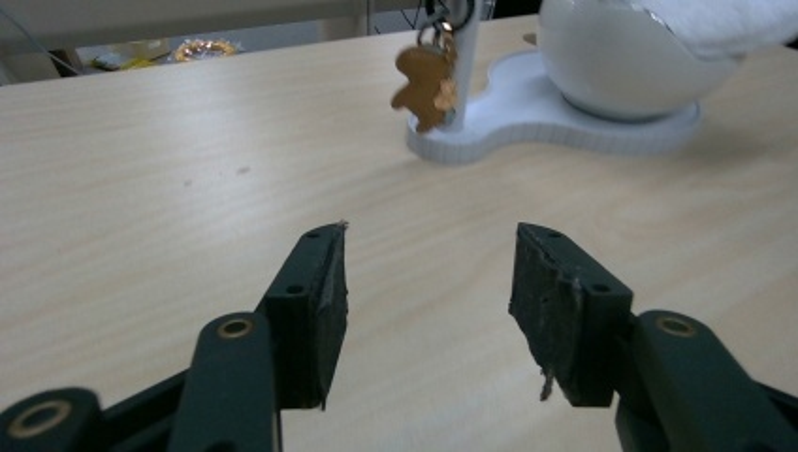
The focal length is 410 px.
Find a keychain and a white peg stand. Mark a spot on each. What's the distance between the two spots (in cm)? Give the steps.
Keychain: pixel (424, 96), depth ≈ 24.8 cm
White peg stand: pixel (520, 112), depth ≈ 30.1 cm
Gap across the image ≈ 7.4 cm
Depth gap = 30.1 − 24.8 = 5.3 cm
Straight-line distance = √(gap across the image² + depth gap²) = √(7.4² + 5.3²) = 9.1 cm
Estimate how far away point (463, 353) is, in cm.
16.7
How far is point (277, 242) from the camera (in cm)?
21.0
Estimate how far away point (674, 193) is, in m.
0.258
